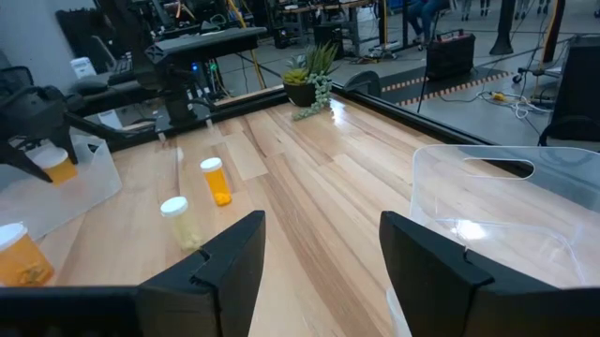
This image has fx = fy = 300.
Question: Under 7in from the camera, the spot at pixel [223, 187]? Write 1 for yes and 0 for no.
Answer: 0

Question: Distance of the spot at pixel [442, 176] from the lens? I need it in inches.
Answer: 12.4in

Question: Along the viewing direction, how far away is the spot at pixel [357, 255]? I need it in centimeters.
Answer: 28.7cm

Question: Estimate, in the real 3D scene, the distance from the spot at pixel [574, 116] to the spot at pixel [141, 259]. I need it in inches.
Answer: 92.5in

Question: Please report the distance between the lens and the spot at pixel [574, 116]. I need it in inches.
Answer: 69.5in

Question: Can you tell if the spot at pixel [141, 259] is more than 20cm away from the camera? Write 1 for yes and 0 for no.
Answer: 1

